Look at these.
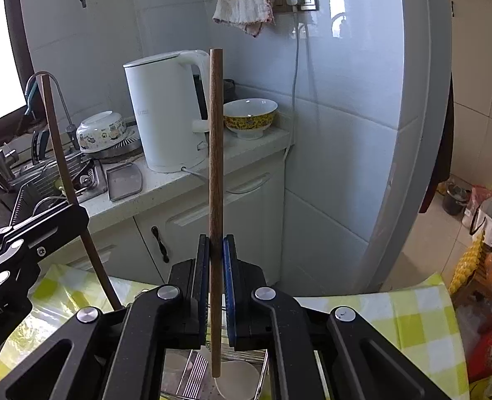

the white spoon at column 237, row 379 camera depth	10.0 inches
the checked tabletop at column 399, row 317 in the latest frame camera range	13.1 inches
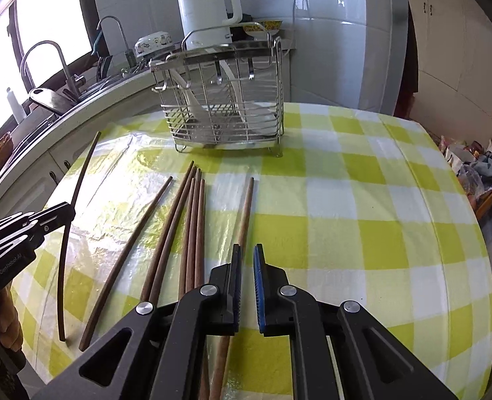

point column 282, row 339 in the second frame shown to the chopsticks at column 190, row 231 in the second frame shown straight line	5.5 inches
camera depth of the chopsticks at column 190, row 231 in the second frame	8.1 inches
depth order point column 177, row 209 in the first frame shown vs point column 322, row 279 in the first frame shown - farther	Point column 322, row 279 in the first frame shown
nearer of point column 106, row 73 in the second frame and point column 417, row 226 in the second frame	Point column 417, row 226 in the second frame
